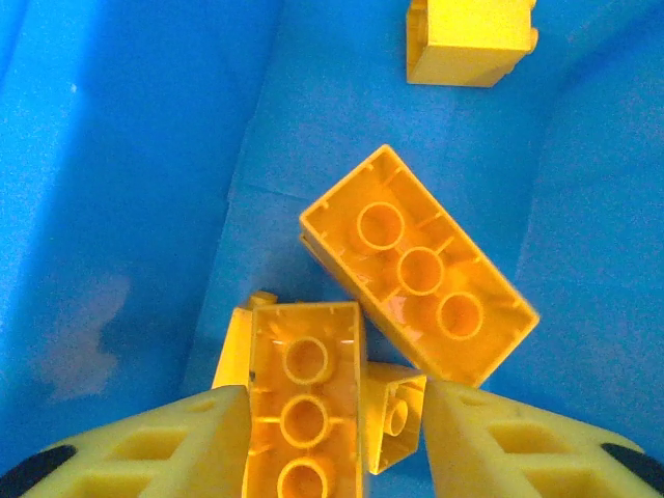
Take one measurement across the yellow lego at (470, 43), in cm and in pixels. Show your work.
Physical size: about 4.9 cm
Opposite edges: (407, 43), (535, 43)
Apparent size = 535 - 407 = 128 px
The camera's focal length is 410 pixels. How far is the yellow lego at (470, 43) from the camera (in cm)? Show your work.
Distance from the camera = focal length * physical size / apparent size = 410 * 4.9 / 128 = 15.7 cm
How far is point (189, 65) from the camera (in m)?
0.09
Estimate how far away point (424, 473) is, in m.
0.17
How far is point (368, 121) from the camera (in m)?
0.17
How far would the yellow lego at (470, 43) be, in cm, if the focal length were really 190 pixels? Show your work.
Distance from the camera = focal length * physical size / apparent size = 190 * 4.9 / 128 = 7.3 cm
